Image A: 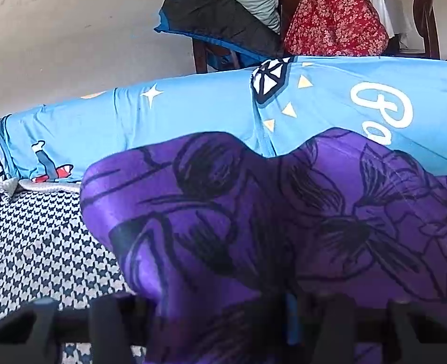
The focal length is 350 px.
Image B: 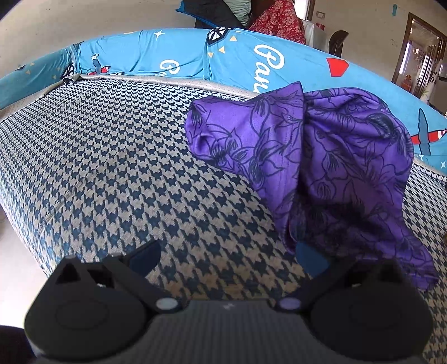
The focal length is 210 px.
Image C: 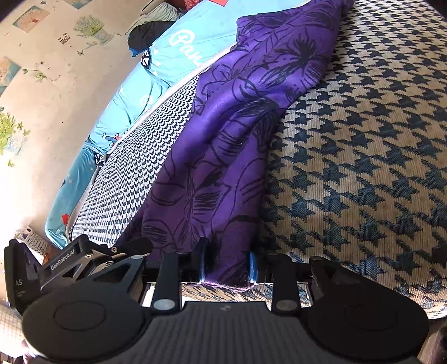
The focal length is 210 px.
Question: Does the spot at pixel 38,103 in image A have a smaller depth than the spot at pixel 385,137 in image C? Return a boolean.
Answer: False

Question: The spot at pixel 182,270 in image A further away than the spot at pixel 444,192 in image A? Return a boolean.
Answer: False

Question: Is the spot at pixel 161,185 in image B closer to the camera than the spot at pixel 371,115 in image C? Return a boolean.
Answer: False

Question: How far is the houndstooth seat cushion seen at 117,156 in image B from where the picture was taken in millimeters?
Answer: 293

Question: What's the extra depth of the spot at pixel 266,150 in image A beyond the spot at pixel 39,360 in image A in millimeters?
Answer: 431

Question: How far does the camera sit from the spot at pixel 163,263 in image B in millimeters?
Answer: 186

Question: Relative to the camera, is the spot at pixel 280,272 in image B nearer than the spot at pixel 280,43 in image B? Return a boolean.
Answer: True

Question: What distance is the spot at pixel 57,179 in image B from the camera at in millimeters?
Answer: 243

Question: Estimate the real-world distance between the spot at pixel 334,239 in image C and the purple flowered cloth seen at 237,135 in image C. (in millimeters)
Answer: 132

